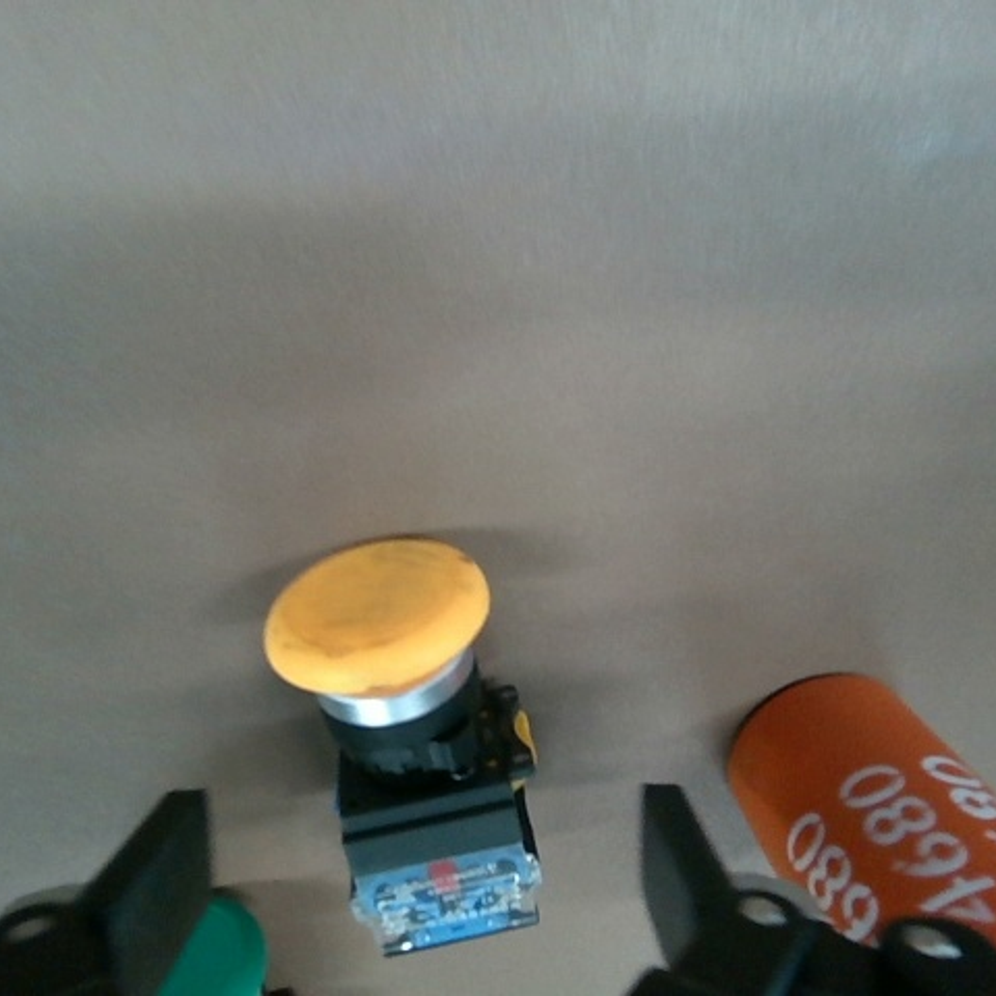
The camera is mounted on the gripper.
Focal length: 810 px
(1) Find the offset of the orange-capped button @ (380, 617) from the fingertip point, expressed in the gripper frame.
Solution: 0.2 inches to the left, 1.8 inches up, 1.0 inches back
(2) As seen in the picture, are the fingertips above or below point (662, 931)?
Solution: above
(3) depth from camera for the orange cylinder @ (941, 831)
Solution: approx. 5.5 inches
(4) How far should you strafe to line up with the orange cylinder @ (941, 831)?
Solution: 3.6 inches to the right
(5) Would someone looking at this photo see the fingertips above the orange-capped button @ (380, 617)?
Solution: no
